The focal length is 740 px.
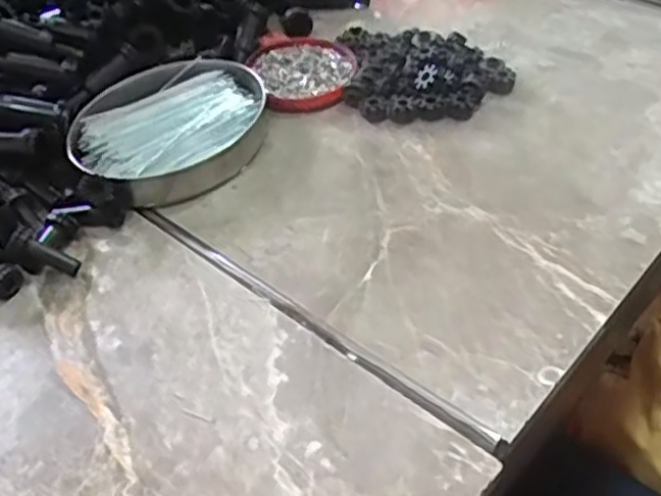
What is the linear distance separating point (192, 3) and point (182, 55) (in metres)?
0.048

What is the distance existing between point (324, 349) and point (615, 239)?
17.5cm

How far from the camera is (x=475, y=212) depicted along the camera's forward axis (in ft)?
1.432

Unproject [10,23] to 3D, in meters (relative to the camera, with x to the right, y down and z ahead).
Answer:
(-0.213, -0.149, 0.499)

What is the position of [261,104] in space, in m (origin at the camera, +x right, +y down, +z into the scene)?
(-0.045, -0.094, 0.488)

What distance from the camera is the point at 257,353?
373 millimetres

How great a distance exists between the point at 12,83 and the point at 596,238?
37.2cm

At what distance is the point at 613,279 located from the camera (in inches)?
15.39

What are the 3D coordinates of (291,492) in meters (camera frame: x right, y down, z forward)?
(-0.017, 0.104, 0.319)

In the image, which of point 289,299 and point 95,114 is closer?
point 289,299

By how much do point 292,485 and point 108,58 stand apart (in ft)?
1.054

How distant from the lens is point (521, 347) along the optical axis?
36.5cm

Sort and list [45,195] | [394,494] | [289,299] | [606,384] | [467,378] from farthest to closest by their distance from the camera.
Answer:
[606,384] → [45,195] → [289,299] → [467,378] → [394,494]

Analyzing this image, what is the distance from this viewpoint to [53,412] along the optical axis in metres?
0.354

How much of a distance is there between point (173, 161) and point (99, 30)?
0.365 feet

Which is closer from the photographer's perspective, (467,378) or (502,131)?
(467,378)

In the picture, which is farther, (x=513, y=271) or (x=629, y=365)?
(x=629, y=365)

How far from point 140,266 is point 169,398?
3.72 inches

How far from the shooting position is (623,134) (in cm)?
47.9

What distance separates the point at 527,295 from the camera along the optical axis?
38.9 centimetres

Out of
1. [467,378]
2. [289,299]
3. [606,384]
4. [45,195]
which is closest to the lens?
[467,378]

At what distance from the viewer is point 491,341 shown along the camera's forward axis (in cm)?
36.8

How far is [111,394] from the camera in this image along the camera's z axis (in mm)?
360
